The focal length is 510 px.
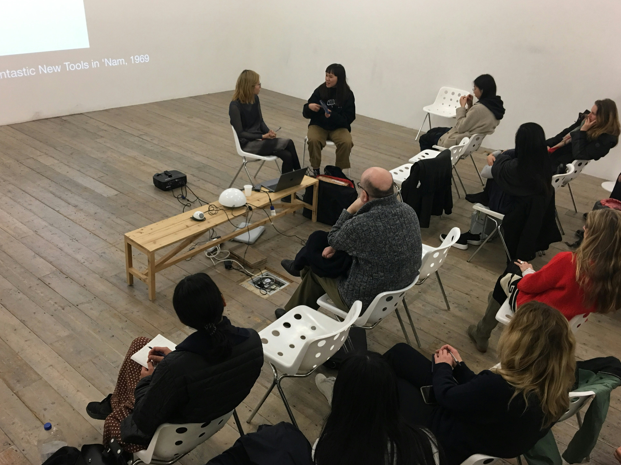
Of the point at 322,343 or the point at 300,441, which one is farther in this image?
the point at 322,343

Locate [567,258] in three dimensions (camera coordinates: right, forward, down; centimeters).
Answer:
(133, 266, 13)

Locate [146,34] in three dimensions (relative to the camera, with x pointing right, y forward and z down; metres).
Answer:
(-2.35, 7.36, -2.85)

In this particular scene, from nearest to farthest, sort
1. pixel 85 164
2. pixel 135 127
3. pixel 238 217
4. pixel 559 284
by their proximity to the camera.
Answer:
pixel 559 284 < pixel 238 217 < pixel 85 164 < pixel 135 127

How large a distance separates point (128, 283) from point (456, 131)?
11.7 ft

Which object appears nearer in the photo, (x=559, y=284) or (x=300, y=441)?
(x=300, y=441)

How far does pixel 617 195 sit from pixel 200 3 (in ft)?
20.9

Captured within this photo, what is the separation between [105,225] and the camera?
435 cm

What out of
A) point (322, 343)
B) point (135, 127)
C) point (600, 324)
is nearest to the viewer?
point (322, 343)

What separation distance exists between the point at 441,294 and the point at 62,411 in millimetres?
2651

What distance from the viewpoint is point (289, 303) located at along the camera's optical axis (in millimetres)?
3275

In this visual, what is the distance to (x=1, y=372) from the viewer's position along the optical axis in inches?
111

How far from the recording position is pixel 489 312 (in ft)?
10.6

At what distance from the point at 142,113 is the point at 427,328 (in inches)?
214

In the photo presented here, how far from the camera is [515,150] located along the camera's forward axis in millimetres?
3887

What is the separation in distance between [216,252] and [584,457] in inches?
111

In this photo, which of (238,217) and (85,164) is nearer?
(238,217)

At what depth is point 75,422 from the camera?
258 centimetres

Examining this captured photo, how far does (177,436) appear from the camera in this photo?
194cm

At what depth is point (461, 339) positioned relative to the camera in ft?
11.3

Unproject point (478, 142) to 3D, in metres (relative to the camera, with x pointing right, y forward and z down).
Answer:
(1.71, 5.22, -0.92)

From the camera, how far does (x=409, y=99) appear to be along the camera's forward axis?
7.56 m

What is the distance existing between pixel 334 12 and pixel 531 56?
3.01m
